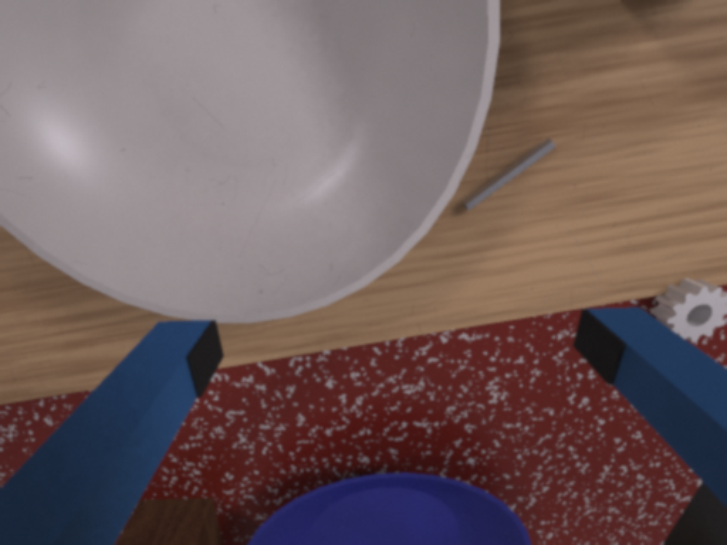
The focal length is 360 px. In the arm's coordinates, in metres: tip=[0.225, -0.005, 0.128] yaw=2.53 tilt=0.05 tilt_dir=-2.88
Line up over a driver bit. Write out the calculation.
Driver bit: at (509, 173)
Going straight down, the gripper lands at: (376, 245)
Error right in the image ≈ 0.053 m
Error up in the image ≈ 0.029 m
Image right, in the arm's axes = (cos(yaw), sin(yaw)) = (cos(2.53), sin(2.53)) = (-0.819, 0.574)
Image up, in the arm's axes = (-sin(yaw), cos(yaw)) = (-0.574, -0.819)
Move = error right × image right + error up × image up = 0.053 × (-0.819, 0.574) + 0.029 × (-0.574, -0.819) = (-0.060, 0.007) m
Goal = tip + move = (0.225, -0.005) + (-0.060, 0.007) = (0.165, 0.002) m
Distance to move = √((-0.060)² + 0.007²) = 0.060 m
Lined up to begin with (within 0.02 m)? 0.060 ≥ 0.02, so no
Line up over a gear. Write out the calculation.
Gear: at (685, 301)
Going straight down, the gripper lands at: (376, 245)
Error right in the image ≈ 0.139 m
Error up in the image ≈ -0.029 m
Image right, in the arm's axes = (cos(yaw), sin(yaw)) = (cos(2.53), sin(2.53)) = (-0.819, 0.574)
Image up, in the arm's axes = (-sin(yaw), cos(yaw)) = (-0.574, -0.819)
Move = error right × image right + error up × image up = 0.139 × (-0.819, 0.574) + (-0.029) × (-0.574, -0.819) = (-0.097, 0.104) m
Goal = tip + move = (0.225, -0.005) + (-0.097, 0.104) = (0.128, 0.099) m
Distance to move = √((-0.097)² + 0.104²) = 0.142 m
Lined up to begin with (within 0.02 m)? 0.142 ≥ 0.02, so no
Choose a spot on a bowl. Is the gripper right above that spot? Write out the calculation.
Bowl: at (236, 142)
Going straight down, the gripper lands at: (376, 245)
Error right in the image ≈ -0.052 m
Error up in the image ≈ 0.044 m
Image right, in the arm's axes = (cos(yaw), sin(yaw)) = (cos(2.53), sin(2.53)) = (-0.819, 0.574)
Image up, in the arm's axes = (-sin(yaw), cos(yaw)) = (-0.574, -0.819)
Move = error right × image right + error up × image up = -0.052 × (-0.819, 0.574) + 0.044 × (-0.574, -0.819) = (0.017, -0.066) m
Goal = tip + move = (0.225, -0.005) + (0.017, -0.066) = (0.242, -0.071) m
Distance to move = √(0.017² + (-0.066)²) = 0.068 m
Lined up (within 0.02 m)? 0.068 ≥ 0.02, so no
